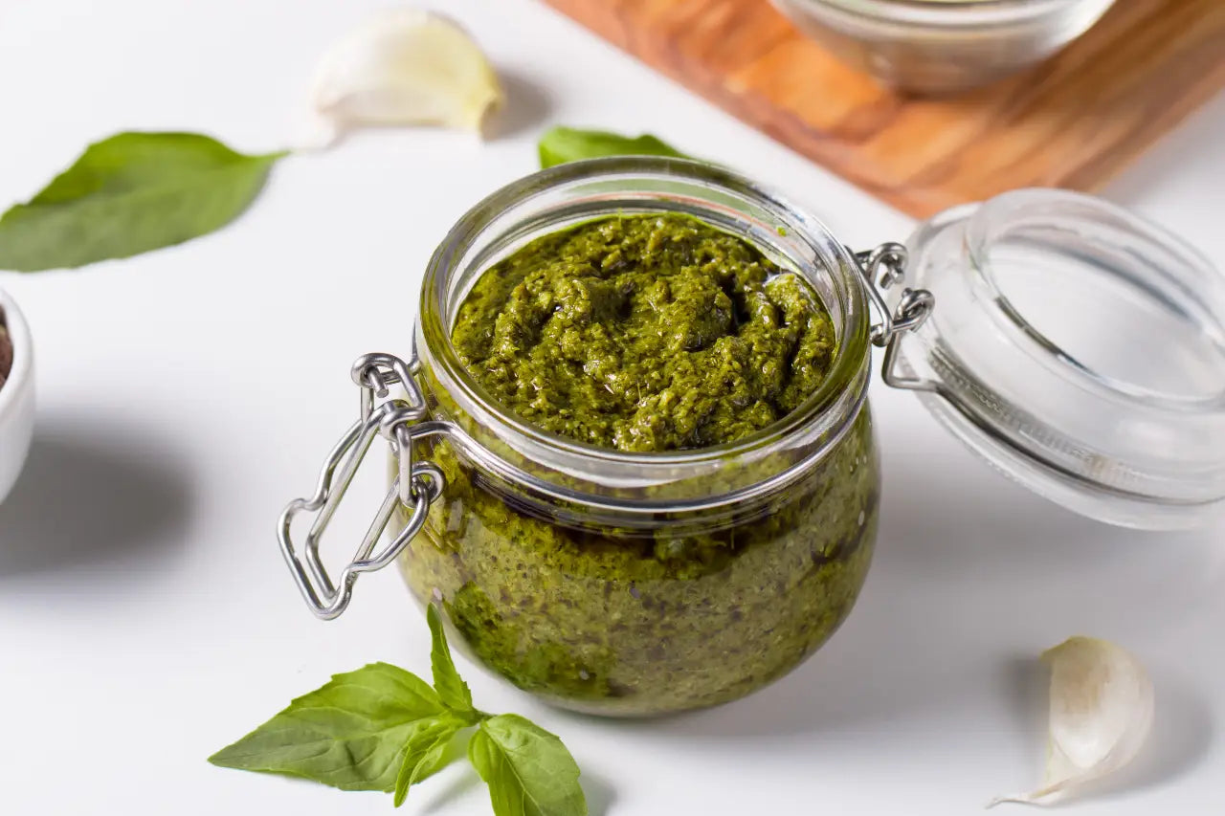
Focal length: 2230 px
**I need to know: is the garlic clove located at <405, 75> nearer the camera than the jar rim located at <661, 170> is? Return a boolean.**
False

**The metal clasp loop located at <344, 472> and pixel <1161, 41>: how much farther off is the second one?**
19.2 cm.

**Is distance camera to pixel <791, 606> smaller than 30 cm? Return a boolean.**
False

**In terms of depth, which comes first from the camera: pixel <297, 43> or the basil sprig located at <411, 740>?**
The basil sprig located at <411, 740>.

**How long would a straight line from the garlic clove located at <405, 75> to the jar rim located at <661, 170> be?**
14.7 cm.

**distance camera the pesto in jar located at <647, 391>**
39.3 cm.

